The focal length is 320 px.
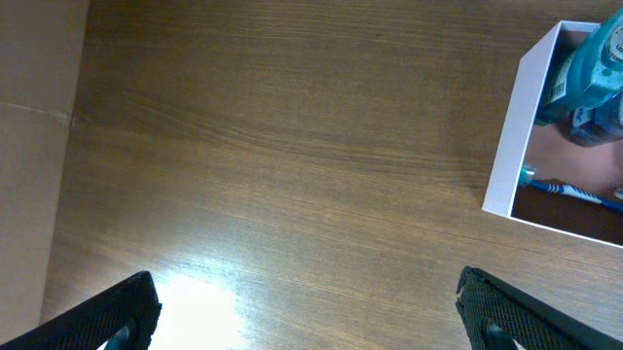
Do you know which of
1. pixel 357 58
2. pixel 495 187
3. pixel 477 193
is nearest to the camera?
pixel 495 187

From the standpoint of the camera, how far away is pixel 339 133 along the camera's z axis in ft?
1.442

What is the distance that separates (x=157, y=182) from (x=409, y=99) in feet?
1.353

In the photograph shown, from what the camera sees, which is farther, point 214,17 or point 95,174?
point 95,174

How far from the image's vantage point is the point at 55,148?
560 millimetres

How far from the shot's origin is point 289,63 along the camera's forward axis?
1.517 ft

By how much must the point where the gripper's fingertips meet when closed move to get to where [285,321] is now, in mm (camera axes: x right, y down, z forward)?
(-39, 176, 358)

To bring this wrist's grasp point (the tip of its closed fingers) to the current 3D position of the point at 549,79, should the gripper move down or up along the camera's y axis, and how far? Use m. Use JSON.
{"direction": "up", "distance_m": 0.132}

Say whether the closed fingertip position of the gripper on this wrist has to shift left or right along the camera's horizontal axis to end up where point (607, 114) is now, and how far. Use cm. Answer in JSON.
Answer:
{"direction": "right", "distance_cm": 26.8}

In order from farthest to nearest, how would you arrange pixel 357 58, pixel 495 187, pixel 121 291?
1. pixel 357 58
2. pixel 495 187
3. pixel 121 291

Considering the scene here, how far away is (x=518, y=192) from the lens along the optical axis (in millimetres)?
376

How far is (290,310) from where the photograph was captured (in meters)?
0.452

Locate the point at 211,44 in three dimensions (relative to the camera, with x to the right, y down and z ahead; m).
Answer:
(-0.161, -0.209, 0.499)

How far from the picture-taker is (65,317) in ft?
0.216

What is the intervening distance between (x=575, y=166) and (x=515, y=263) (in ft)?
0.435

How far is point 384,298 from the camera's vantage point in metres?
0.417

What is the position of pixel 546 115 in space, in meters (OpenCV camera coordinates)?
(0.255, -0.067, 0.342)

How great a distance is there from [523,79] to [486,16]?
10.2cm

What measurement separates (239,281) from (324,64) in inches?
13.47

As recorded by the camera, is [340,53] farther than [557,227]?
Yes

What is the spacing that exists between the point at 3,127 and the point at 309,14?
500 mm

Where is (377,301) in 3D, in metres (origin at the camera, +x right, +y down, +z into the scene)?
(0.085, 0.168, 0.420)

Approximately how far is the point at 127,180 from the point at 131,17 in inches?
11.13

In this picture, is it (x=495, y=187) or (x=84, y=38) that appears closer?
(x=495, y=187)

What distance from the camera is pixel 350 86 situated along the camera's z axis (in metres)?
0.437

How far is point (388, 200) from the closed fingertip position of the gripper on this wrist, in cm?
33.9

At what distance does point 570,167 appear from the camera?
363 mm
